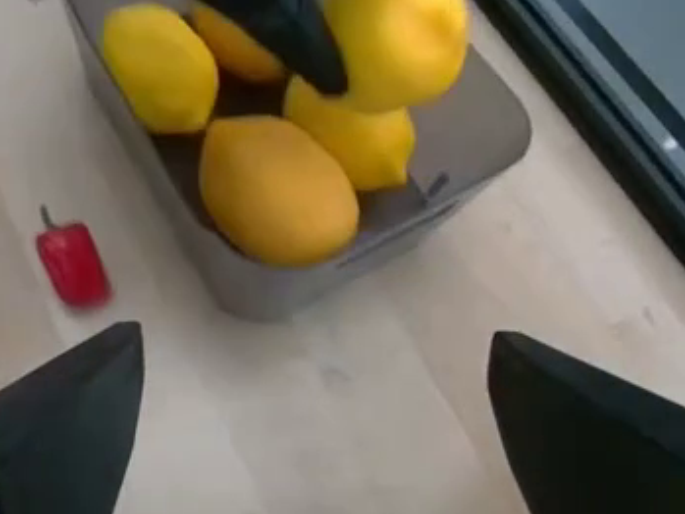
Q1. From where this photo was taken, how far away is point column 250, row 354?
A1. Around 27.8 centimeters

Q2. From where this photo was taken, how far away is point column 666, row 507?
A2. Around 7.3 centimeters

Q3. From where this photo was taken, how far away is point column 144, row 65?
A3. Around 26.8 centimeters

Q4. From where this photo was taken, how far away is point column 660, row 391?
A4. Around 32.2 centimeters

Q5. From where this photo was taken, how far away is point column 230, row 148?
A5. Around 25.6 centimeters

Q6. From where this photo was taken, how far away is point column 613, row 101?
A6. Around 37.0 centimeters

